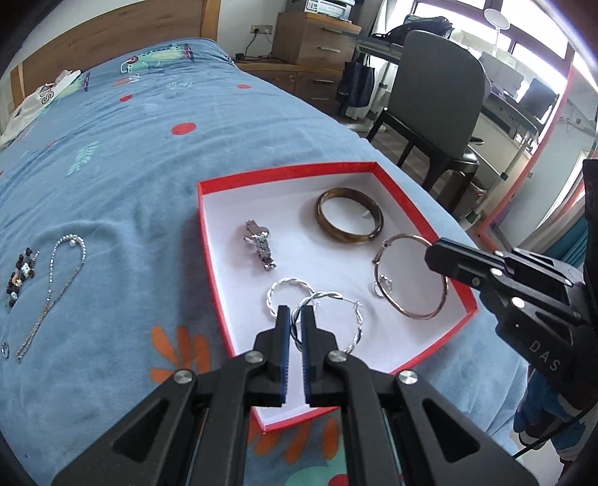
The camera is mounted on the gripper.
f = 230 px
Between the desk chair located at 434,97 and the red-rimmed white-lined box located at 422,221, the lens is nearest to the red-rimmed white-lined box.
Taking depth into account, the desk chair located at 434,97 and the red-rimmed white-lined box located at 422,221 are 30 inches apart.
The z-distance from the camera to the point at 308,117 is 16 inches.
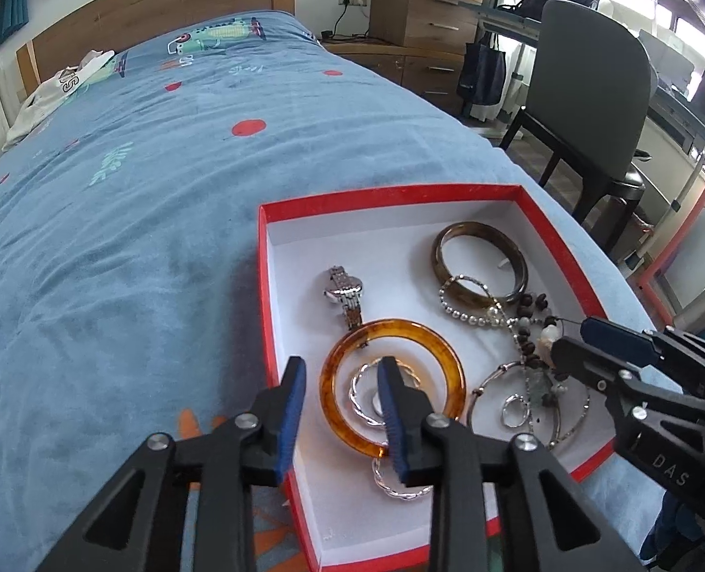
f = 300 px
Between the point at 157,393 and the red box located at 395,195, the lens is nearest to the point at 157,393.
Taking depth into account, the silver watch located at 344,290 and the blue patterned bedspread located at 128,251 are 7 inches apart.
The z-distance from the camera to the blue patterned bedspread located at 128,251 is 7 inches.
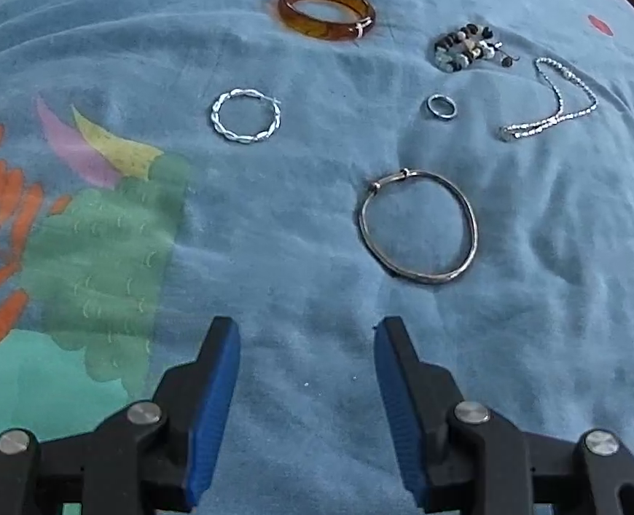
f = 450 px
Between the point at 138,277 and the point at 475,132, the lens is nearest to the point at 138,277.
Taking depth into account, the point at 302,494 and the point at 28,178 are 8 inches apart.
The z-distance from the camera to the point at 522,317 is 9 inches.
